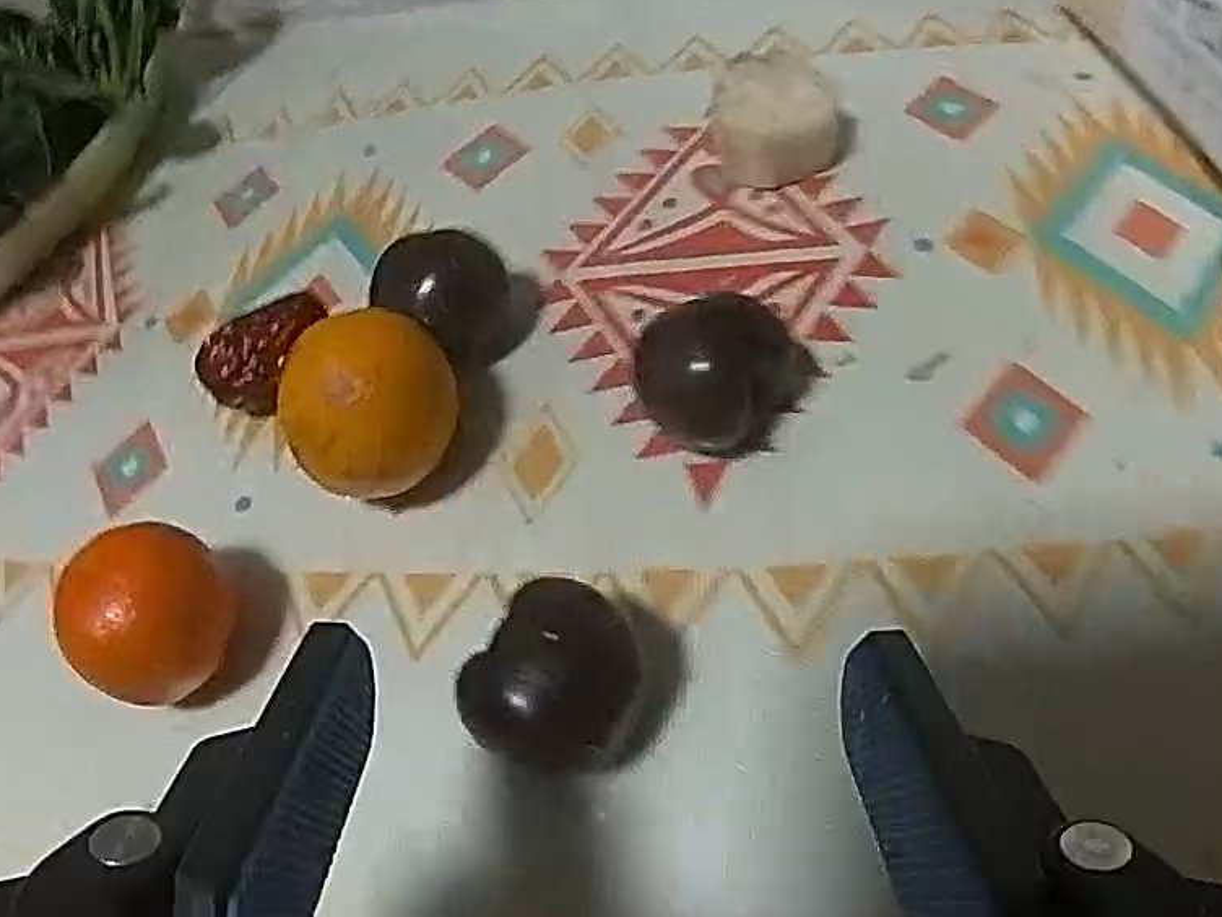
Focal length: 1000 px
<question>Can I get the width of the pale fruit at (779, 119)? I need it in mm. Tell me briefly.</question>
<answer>It measures about 30 mm.</answer>
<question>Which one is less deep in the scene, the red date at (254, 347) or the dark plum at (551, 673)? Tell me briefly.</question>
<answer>It looks like the dark plum is nearer.</answer>
